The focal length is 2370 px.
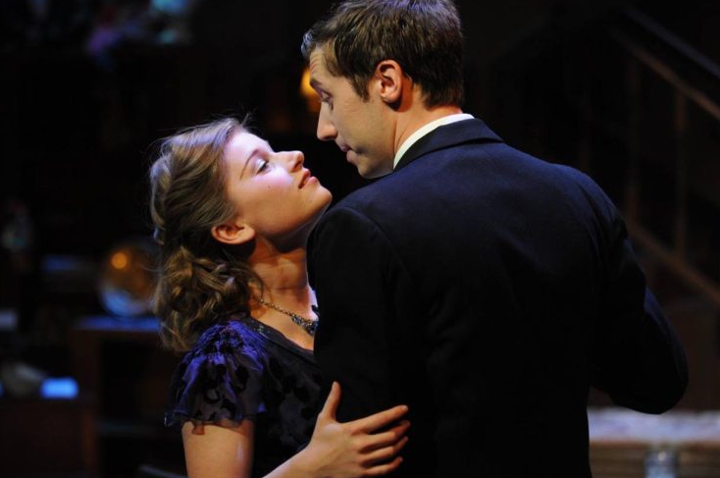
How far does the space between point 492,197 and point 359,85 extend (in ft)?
0.89

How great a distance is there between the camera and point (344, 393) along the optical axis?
2.82 metres

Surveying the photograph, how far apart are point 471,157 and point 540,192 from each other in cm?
10

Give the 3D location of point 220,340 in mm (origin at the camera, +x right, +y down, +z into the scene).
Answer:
(-214, 155, 3630)

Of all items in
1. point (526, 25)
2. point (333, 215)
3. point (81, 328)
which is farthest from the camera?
point (526, 25)

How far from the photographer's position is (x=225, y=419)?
3.39 m

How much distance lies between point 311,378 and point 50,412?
260 inches

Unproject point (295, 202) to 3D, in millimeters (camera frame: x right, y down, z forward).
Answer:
(-102, -57, 3752)

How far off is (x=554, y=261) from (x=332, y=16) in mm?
460

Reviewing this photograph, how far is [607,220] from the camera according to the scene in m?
3.14

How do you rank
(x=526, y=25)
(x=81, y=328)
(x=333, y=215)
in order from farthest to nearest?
(x=526, y=25), (x=81, y=328), (x=333, y=215)

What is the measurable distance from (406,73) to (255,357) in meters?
0.74

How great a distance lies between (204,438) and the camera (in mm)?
3387

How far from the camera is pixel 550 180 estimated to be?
302cm

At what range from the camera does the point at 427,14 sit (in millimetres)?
3009

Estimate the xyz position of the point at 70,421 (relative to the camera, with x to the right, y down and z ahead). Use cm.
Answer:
(-124, 78, 1016)

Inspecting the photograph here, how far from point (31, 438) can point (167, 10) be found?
3468mm

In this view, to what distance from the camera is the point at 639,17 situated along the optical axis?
41.1ft

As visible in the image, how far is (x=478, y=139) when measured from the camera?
3010mm

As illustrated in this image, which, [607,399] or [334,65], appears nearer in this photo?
[334,65]

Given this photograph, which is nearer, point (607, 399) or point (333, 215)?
point (333, 215)

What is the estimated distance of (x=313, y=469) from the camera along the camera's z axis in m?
2.91

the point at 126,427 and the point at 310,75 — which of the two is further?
the point at 126,427
